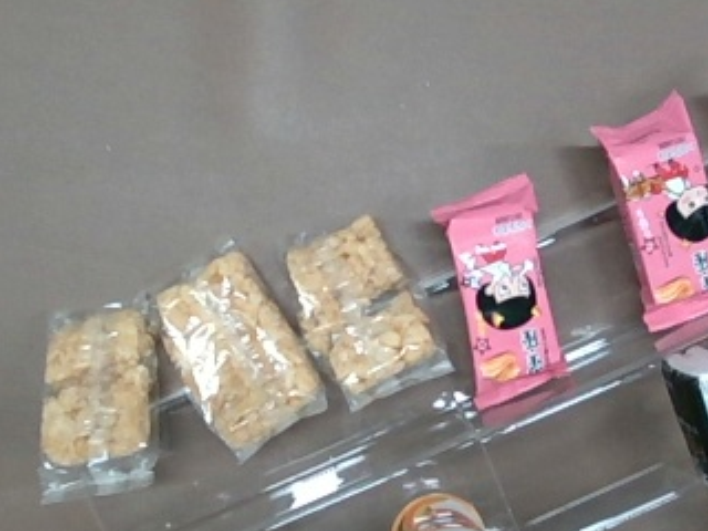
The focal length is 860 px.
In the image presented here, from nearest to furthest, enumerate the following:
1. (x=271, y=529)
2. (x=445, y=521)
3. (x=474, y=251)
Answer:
(x=445, y=521)
(x=474, y=251)
(x=271, y=529)

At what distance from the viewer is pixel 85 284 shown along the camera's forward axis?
0.540 meters

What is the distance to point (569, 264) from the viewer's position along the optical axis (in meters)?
0.539

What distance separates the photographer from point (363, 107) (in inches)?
21.34

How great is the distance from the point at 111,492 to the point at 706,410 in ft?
1.187

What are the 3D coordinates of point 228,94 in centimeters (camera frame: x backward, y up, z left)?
(-54.2, 10.3, 7.6)

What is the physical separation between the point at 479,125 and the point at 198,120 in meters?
0.173

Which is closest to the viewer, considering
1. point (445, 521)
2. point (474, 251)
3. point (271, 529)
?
point (445, 521)

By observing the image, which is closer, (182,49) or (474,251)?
(474,251)

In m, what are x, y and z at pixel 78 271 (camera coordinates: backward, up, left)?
(-0.541, -0.005, 0.171)

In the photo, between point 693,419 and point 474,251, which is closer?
point 693,419

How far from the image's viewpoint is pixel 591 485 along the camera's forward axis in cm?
53.9

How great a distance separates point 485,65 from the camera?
542 mm

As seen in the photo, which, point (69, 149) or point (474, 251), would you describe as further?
point (69, 149)

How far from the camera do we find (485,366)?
0.476 meters

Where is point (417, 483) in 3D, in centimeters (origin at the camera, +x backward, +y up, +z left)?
(-53.8, -14.1, -4.1)

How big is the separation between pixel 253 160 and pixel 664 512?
34.9cm

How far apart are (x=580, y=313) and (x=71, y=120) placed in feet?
1.107

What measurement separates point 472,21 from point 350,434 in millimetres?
268

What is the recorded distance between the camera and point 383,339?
485mm

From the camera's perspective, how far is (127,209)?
541 millimetres

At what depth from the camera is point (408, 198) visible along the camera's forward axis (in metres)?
0.541

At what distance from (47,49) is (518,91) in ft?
0.947
